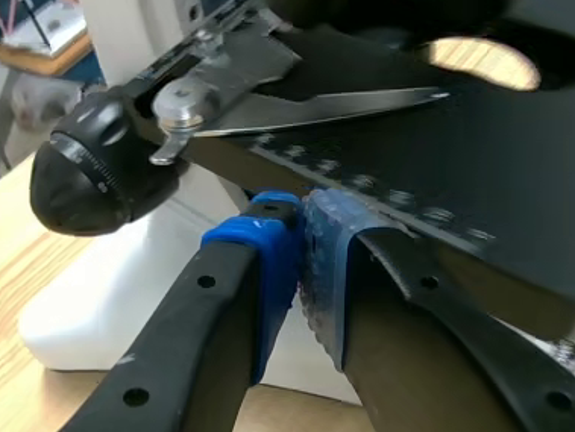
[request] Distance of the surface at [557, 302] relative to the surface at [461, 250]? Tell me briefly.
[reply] About 2.0 cm apart.
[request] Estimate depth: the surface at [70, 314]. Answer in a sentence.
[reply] The depth is 29.0 cm.
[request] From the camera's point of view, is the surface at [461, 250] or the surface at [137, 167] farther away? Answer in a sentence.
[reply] That would be the surface at [137, 167].
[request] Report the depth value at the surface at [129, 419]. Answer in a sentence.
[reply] It's roughly 6.5 cm from the lens.
